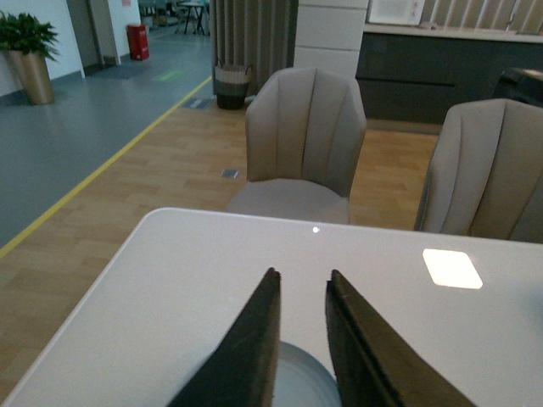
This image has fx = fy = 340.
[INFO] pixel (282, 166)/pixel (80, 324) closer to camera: Pixel (80, 324).
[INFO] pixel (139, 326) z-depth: 19 in.
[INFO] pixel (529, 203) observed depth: 39 in.
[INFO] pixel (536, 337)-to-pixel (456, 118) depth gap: 19 in.
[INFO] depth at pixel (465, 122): 38 in.
